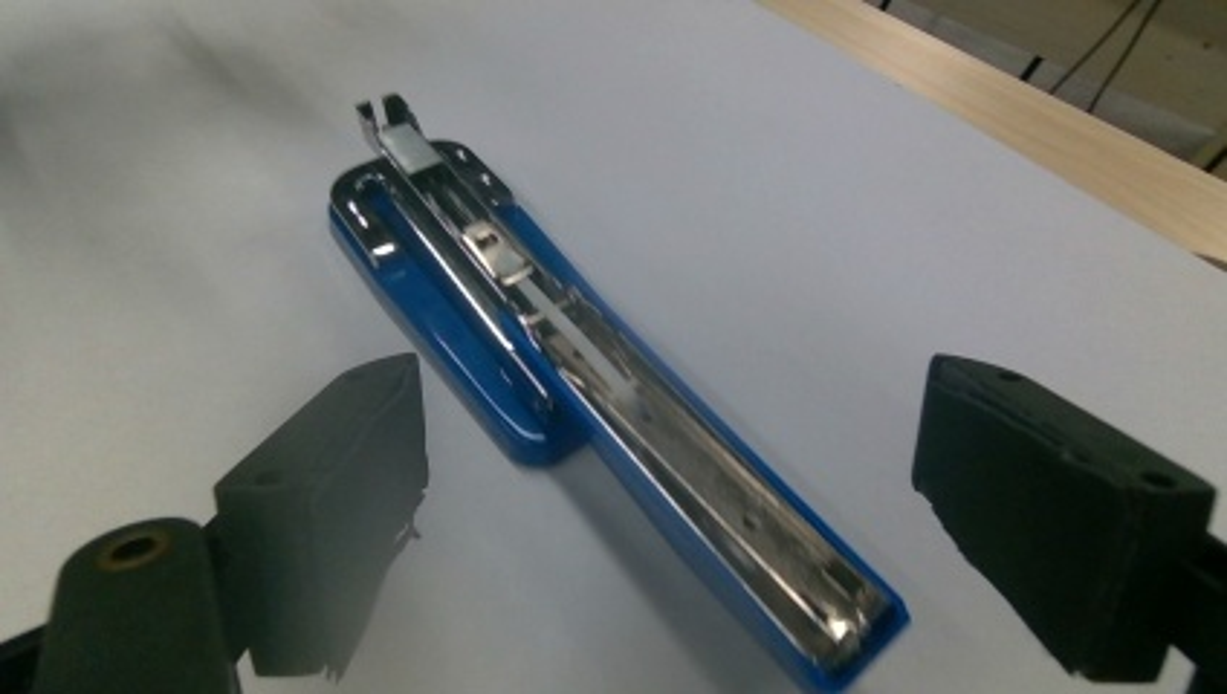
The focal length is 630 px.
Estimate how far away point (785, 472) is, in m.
0.175
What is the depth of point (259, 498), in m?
0.064
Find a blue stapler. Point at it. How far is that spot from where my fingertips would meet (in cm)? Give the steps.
Where the fingertips would meet: pixel (662, 383), depth ≈ 11.2 cm
Blue stapler: pixel (565, 386), depth ≈ 15.5 cm
Forward = object depth - fingertip depth = 15.5 - 11.2 = 4.3 cm
Right of the fingertips ≈ -2.0 cm
Down from the fingertips ≈ 0.3 cm
Total distance = √(forward² + right² + down²) = √(4.3² + (-2.0)² + 0.3²) = 4.8 cm
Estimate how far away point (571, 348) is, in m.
0.159
